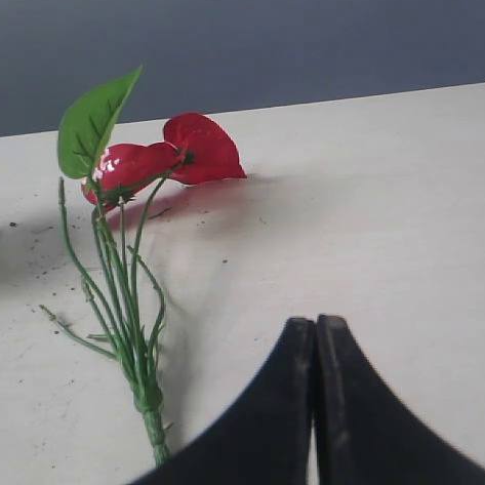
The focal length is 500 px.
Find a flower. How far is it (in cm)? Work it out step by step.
Location: (207, 151)
Edge pixels: (197, 113), (209, 181)
Span in pixels = √((209 - 197)² + (181 - 113)²) = 69 px
Actual span ≈ 6.9 cm
Depth = focal length · actual span / span in pixels = 500 · 6.9 / 69 = 50.0 cm
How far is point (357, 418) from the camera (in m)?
0.075
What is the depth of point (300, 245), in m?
0.430
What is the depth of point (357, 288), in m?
0.381
